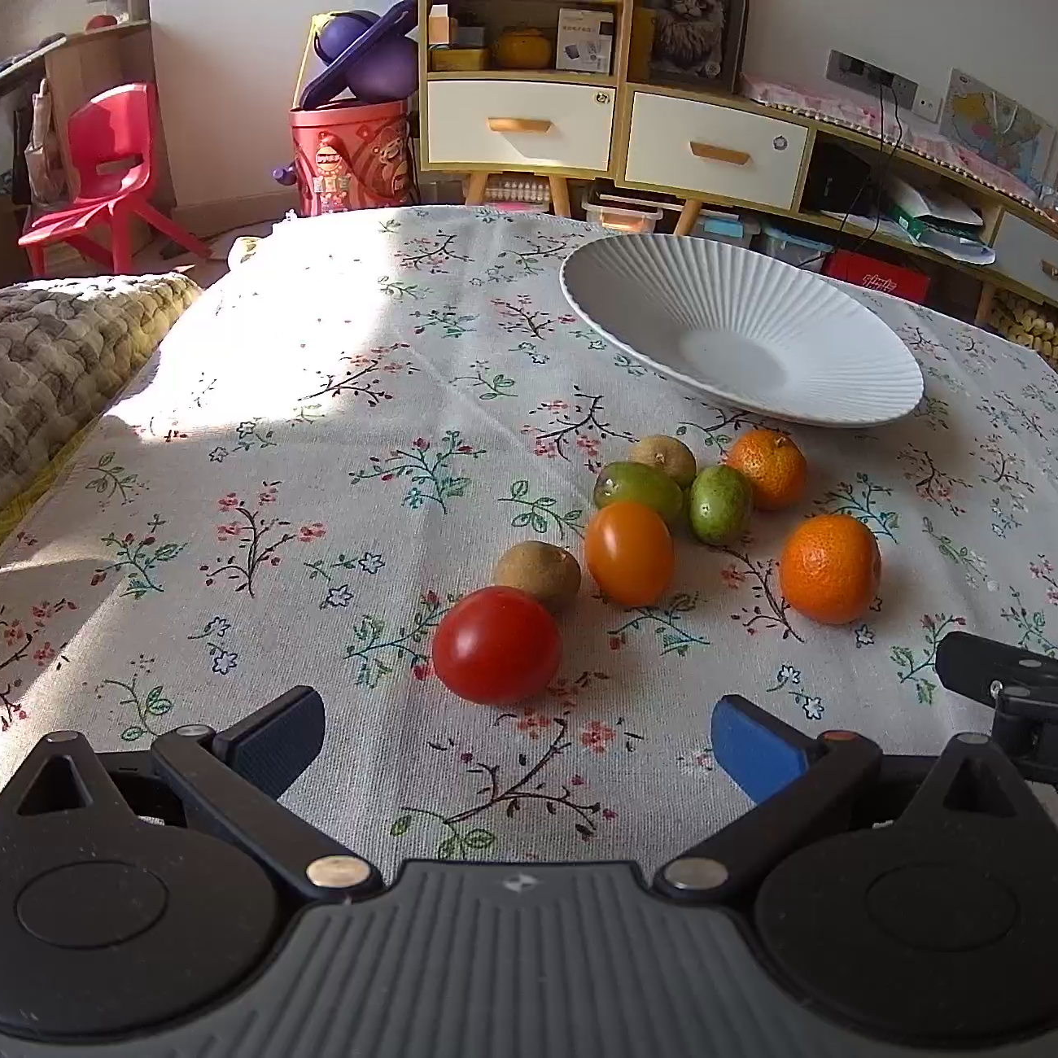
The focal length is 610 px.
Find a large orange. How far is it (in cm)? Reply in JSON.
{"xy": [828, 556], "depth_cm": 19.4}
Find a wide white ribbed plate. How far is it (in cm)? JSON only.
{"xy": [747, 328], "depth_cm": 34.3}
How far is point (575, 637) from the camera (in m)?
0.204
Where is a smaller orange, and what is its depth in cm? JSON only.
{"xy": [770, 461], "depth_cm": 23.6}
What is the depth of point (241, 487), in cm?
24.1
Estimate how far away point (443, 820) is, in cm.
15.8
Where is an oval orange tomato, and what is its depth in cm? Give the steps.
Location: (629, 545)
Edge pixels: (629, 501), (629, 605)
Span in the image = 605 − 501 = 104 px
Real span ≈ 3.6 cm
Depth = focal length × real span / span in the image = 610 × 3.6 / 104 = 21.1 cm
